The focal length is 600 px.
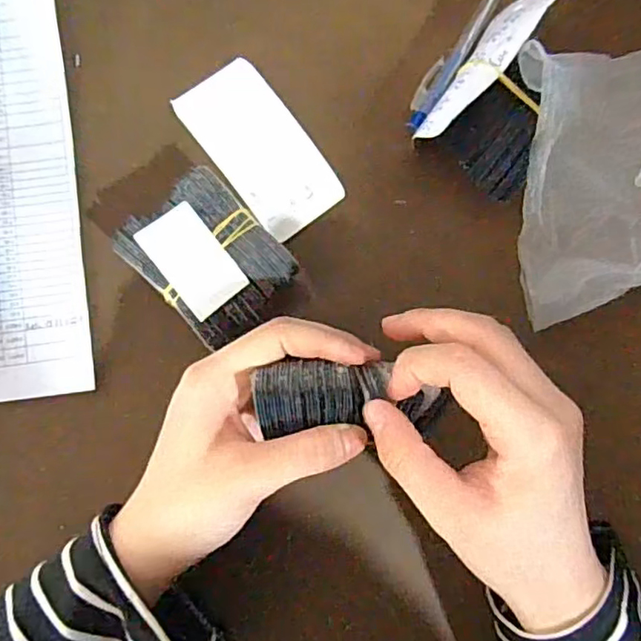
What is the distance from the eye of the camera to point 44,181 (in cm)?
33.1

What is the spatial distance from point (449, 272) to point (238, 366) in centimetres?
14.3

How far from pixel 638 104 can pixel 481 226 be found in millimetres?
125

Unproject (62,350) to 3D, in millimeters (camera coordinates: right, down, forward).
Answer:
(-136, 16, 323)

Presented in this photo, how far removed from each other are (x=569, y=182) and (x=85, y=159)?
26.4 centimetres

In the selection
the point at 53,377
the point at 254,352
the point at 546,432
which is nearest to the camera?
the point at 546,432

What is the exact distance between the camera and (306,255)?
338 millimetres

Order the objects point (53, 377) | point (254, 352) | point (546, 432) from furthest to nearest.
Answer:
1. point (53, 377)
2. point (254, 352)
3. point (546, 432)

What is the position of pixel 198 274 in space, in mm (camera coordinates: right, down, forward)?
(-60, -22, 297)

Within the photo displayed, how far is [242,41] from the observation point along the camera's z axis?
350 millimetres

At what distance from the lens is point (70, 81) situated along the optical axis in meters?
0.337

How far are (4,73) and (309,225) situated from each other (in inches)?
7.38

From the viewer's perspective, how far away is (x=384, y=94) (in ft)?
1.149

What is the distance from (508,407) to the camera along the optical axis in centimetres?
22.7

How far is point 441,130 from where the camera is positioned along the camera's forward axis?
309mm

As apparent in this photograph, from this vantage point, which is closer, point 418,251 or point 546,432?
point 546,432

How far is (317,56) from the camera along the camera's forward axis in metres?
0.353

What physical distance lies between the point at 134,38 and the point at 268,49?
0.075 metres

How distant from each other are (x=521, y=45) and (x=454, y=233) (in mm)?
101

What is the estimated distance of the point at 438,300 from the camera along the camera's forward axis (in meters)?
0.344

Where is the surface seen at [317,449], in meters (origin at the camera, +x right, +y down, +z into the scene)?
(-0.001, 0.053, 0.245)

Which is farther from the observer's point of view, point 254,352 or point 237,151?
point 237,151
